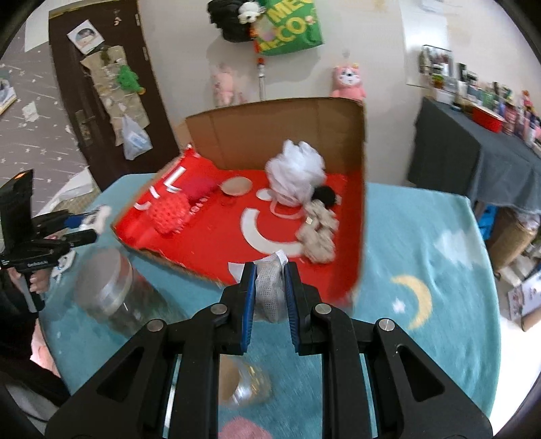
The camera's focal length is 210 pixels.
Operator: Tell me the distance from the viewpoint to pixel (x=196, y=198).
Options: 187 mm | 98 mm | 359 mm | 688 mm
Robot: 359 mm
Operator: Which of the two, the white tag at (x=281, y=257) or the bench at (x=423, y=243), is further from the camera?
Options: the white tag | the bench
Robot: the bench
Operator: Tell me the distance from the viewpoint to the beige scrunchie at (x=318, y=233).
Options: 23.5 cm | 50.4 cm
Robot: 23.5 cm
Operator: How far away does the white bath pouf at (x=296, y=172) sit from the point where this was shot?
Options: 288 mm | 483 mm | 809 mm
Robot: 288 mm
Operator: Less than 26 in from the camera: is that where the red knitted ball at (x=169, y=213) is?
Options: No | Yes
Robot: Yes
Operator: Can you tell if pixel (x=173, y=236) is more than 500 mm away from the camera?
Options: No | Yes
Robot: No
